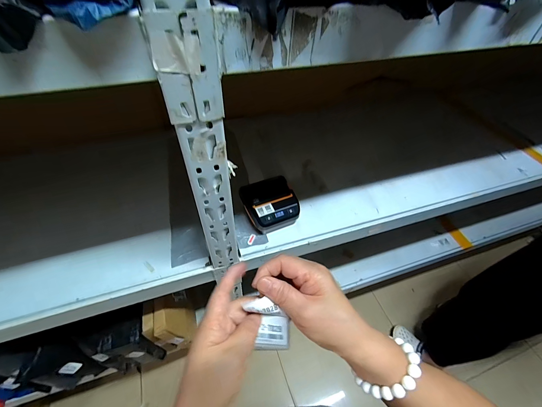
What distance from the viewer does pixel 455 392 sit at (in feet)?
0.899

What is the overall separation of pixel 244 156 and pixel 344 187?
0.291m

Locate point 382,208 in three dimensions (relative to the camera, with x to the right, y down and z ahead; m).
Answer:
(0.270, 0.011, 0.633)

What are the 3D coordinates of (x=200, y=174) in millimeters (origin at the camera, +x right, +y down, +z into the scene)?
(-87, -36, 324)

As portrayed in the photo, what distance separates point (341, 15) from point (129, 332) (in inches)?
28.63

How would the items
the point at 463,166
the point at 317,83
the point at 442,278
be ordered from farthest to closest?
the point at 442,278, the point at 317,83, the point at 463,166

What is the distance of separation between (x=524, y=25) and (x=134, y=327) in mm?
869

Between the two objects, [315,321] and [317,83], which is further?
[317,83]

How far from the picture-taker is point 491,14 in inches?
11.16

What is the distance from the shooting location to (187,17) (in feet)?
0.659

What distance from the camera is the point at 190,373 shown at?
0.234 m

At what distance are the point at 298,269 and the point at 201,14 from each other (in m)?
0.235

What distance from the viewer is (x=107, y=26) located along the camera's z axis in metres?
0.194

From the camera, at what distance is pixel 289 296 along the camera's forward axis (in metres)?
0.261

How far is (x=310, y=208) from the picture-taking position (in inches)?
24.26

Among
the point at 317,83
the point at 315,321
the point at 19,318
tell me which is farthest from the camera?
the point at 317,83

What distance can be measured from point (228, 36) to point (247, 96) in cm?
65.6

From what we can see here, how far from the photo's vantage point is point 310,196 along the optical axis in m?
0.637

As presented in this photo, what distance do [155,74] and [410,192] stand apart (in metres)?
0.650

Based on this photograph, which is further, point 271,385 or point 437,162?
point 271,385

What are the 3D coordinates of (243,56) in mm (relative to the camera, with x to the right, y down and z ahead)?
(-25, -135, 239)

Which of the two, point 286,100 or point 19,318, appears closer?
point 19,318

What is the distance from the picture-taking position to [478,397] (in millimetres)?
278
